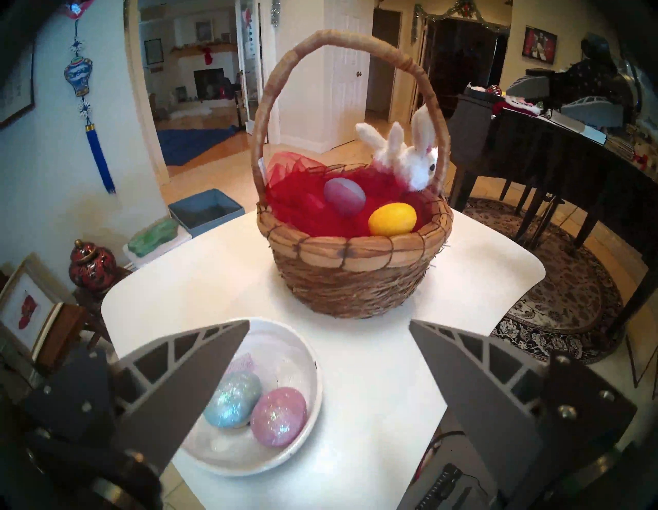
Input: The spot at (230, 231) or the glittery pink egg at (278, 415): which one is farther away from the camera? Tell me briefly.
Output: The spot at (230, 231) is farther.
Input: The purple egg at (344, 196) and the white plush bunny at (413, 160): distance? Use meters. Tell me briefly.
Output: Estimated: 0.114 meters.
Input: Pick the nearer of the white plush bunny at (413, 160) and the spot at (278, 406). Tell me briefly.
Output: Closer: the spot at (278, 406)
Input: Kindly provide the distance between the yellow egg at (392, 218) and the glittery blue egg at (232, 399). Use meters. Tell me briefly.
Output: That's roughly 0.219 meters.
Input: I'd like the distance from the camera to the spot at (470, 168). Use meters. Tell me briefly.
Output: Close to 1.212 meters.
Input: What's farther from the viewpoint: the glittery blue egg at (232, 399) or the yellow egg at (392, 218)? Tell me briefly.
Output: The farther one is the yellow egg.
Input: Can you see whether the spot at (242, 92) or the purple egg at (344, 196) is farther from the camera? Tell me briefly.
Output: I'd go with the spot at (242, 92).
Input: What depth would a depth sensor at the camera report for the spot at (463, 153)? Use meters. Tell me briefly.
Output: 1.276 meters.
